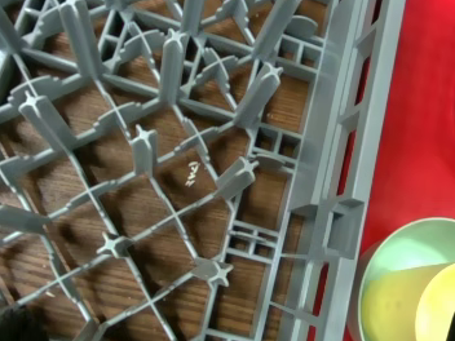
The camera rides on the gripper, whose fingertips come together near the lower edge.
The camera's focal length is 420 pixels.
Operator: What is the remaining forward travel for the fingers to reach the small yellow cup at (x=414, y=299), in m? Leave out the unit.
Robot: 0.104
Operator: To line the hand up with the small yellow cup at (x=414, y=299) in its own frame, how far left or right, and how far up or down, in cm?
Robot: right 9.1, down 8.2
